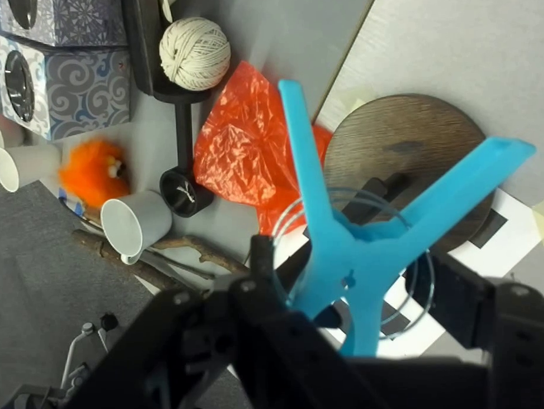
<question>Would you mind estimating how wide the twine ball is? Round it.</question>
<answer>approximately 8 cm</answer>
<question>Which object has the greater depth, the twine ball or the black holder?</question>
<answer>the black holder</answer>
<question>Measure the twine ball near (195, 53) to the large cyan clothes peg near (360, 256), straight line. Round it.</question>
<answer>approximately 39 cm</answer>
